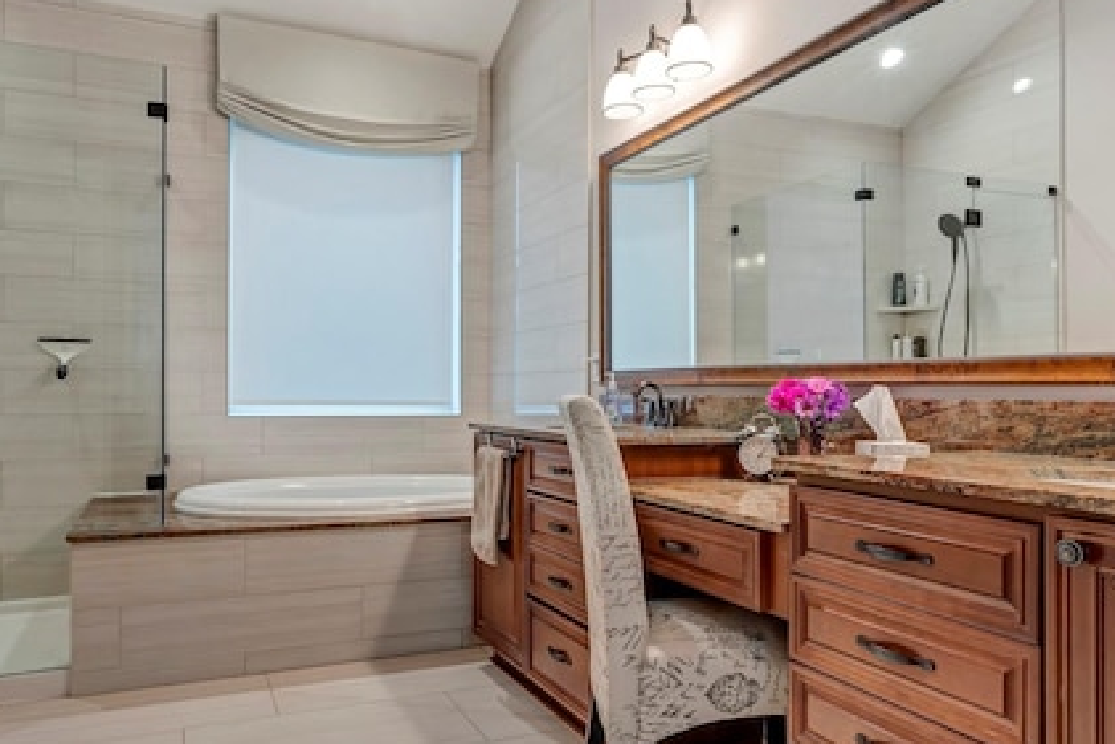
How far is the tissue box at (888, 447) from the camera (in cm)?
174.1
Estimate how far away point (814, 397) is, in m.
1.949
